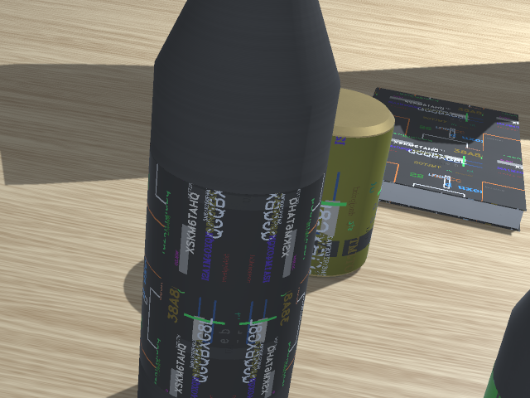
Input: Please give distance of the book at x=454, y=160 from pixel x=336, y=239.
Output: Measured in 3D, the distance from the book at x=454, y=160 to pixel x=336, y=239 is 207 millimeters.
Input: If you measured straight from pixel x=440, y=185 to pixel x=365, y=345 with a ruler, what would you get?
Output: In the real scene, pixel x=440, y=185 and pixel x=365, y=345 are separated by 201 millimeters, point to point.
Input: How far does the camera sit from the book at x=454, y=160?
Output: The distance from the camera to the book at x=454, y=160 is 682 millimeters.
